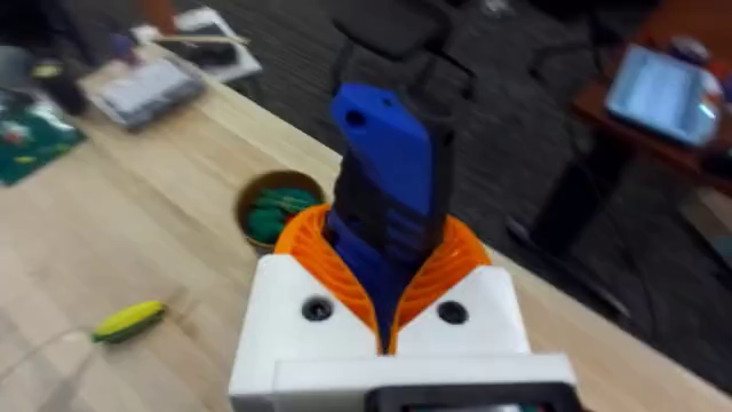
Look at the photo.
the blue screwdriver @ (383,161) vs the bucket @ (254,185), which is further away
bucket
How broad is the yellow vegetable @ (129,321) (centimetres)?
3.9
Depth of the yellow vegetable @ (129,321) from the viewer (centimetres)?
57.7
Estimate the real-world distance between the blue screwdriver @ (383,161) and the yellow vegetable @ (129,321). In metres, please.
0.570
